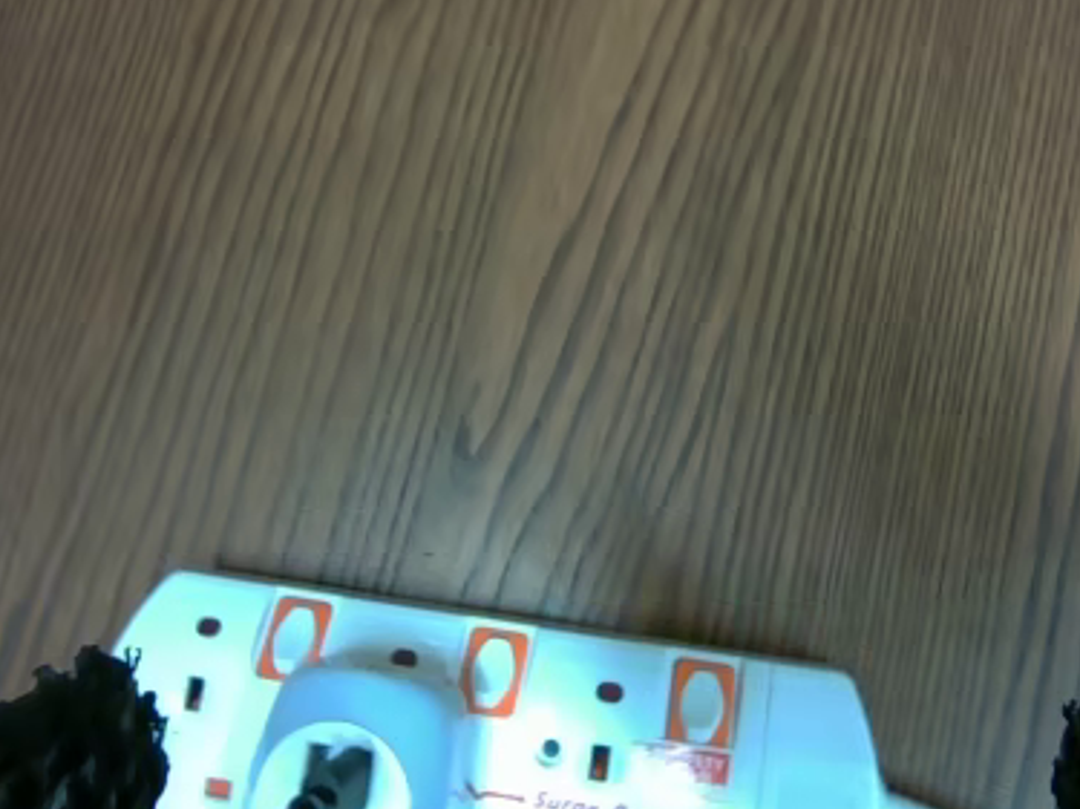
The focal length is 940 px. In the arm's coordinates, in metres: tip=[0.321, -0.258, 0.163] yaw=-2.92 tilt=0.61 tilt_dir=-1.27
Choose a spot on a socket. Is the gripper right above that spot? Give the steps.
Socket: at (730, 755)
Going straight down, the gripper lands at: (671, 606)
Error right in the image ≈ 0.015 m
Error up in the image ≈ -0.034 m
Image right, in the arm's axes = (cos(yaw), sin(yaw)) = (cos(-2.92), sin(-2.92)) = (-0.976, -0.220)
Image up, in the arm's axes = (-sin(yaw), cos(yaw)) = (0.220, -0.976)
Move = error right × image right + error up × image up = 0.015 × (-0.976, -0.220) + (-0.034) × (0.220, -0.976) = (-0.022, 0.030) m
Goal = tip + move = (0.321, -0.258) + (-0.022, 0.030) = (0.299, -0.228) m
Length of the move = √((-0.022)² + 0.030²) = 0.037 m
Lined up (within 0.02 m)? 0.037 ≥ 0.02, so no
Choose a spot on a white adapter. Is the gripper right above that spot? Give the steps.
White adapter: at (378, 706)
Going straight down, the gripper lands at: (671, 606)
Error right in the image ≈ -0.065 m
Error up in the image ≈ -0.018 m
Image right, in the arm's axes = (cos(yaw), sin(yaw)) = (cos(-2.92), sin(-2.92)) = (-0.976, -0.220)
Image up, in the arm's axes = (-sin(yaw), cos(yaw)) = (0.220, -0.976)
Move = error right × image right + error up × image up = -0.065 × (-0.976, -0.220) + (-0.018) × (0.220, -0.976) = (0.059, 0.032) m
Goal = tip + move = (0.321, -0.258) + (0.059, 0.032) = (0.380, -0.226) m
Length of the move = √(0.059² + 0.032²) = 0.067 m
Lined up (within 0.02 m)? 0.067 ≥ 0.02, so no
